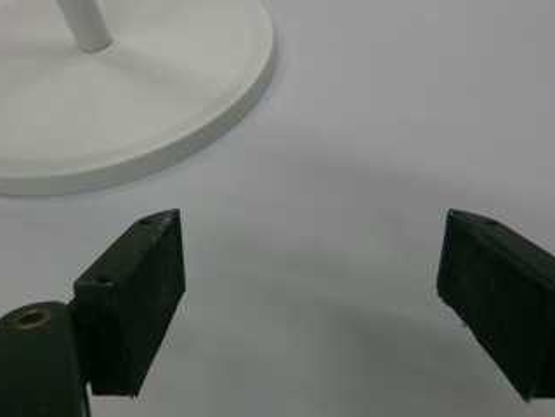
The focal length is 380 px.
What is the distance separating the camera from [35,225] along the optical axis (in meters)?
0.15

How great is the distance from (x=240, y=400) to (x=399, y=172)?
11.0cm

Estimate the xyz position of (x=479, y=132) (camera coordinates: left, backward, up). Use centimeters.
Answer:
(-9.6, -17.7, 3.6)

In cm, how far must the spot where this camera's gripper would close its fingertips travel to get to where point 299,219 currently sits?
3.8

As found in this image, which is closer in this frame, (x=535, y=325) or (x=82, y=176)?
(x=535, y=325)

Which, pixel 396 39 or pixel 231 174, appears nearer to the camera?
pixel 231 174

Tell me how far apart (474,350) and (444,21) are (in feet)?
0.68

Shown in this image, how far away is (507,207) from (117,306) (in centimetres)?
15.0

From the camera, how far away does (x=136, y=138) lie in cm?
16.7

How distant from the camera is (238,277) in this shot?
136mm

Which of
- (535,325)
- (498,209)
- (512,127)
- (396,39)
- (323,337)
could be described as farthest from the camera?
(396,39)

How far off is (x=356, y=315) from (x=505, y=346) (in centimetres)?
5.6

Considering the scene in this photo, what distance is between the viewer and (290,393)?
11.3 cm

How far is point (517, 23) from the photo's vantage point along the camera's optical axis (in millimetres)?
234

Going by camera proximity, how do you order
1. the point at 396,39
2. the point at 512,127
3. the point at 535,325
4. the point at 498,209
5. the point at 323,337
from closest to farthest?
the point at 535,325 → the point at 323,337 → the point at 498,209 → the point at 512,127 → the point at 396,39

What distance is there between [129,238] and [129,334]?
0.02 m

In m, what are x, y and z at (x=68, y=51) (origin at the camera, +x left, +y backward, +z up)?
(0.118, -0.212, 0.089)

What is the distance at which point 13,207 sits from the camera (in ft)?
0.52

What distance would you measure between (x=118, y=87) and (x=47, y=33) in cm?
7.9

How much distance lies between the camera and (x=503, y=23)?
0.770 feet

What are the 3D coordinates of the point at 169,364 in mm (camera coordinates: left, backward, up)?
(34, -119, -49)

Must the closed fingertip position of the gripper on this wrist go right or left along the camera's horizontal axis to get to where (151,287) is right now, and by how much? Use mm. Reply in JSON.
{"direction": "left", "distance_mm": 35}

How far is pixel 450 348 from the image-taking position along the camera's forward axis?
0.393 ft

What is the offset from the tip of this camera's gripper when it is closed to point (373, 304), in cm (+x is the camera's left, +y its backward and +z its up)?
(-2.4, -1.6, -2.6)

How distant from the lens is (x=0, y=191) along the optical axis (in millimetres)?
160

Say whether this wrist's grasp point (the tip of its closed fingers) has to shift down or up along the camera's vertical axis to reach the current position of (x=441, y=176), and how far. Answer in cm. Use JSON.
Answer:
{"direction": "up", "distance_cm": 2.0}
